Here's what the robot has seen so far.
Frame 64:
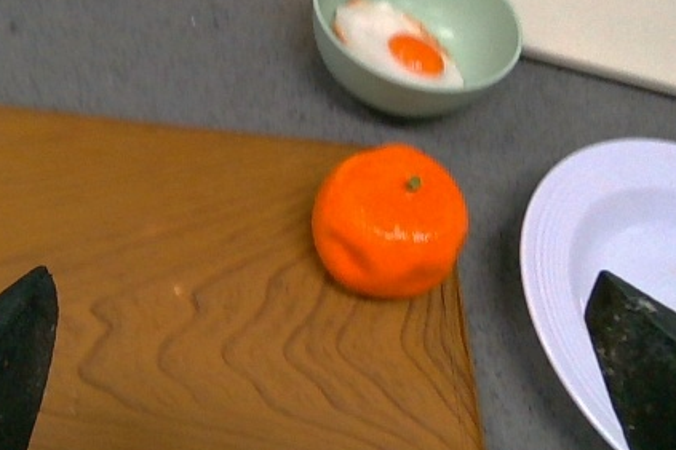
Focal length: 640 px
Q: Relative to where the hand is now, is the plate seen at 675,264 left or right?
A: Right.
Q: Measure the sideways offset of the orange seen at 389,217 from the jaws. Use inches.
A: Right: 2.0 in.
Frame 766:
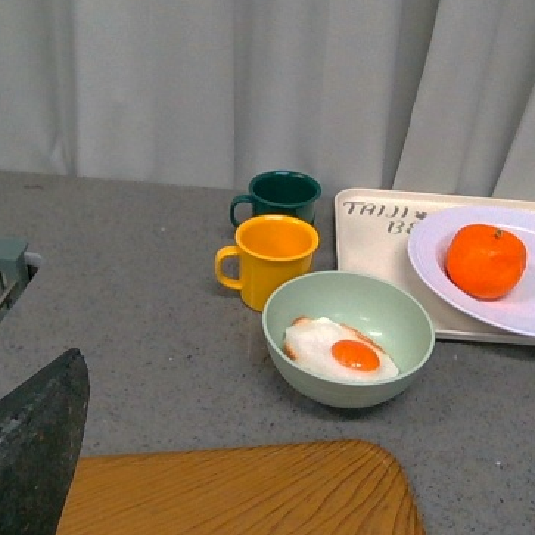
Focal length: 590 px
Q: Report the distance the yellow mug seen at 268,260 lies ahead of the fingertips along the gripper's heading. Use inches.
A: 14.7 in.
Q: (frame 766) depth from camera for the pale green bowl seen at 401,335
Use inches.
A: 19.4 in.
